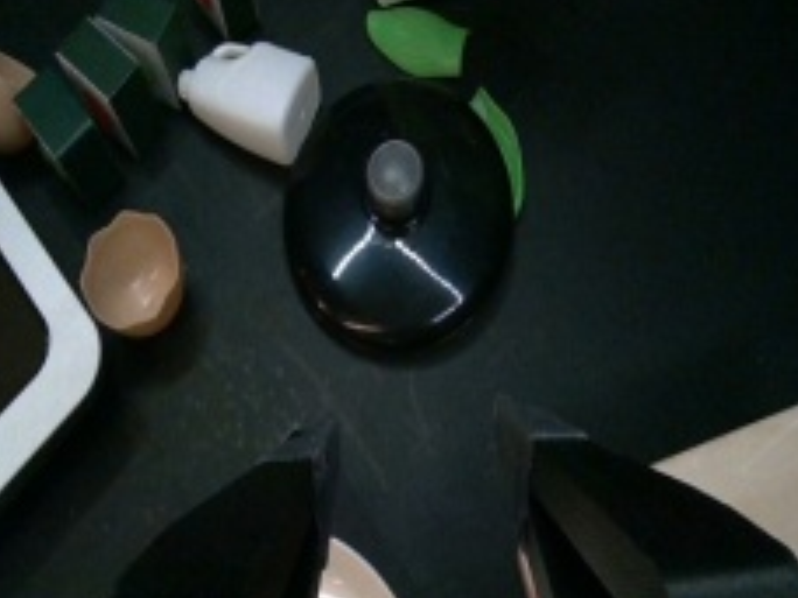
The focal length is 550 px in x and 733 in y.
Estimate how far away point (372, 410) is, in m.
0.25
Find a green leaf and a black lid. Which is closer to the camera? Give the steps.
Green leaf: at (442, 50), depth ≈ 29.1 cm
Black lid: at (397, 236), depth ≈ 25.0 cm
Comparison: 25.0 < 29.1
Closer to the camera: black lid
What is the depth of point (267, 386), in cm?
25.3
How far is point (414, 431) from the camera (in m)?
0.25
